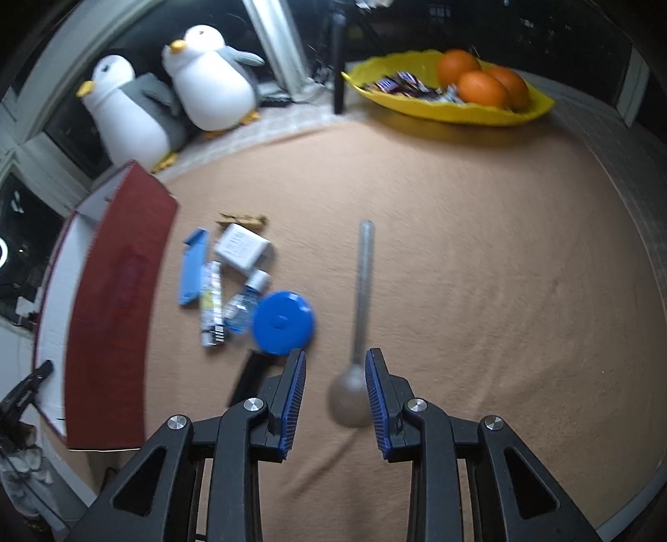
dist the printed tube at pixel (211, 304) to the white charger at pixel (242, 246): 5.9 cm
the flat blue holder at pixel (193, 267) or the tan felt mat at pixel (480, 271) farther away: the flat blue holder
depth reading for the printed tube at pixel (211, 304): 21.2 cm
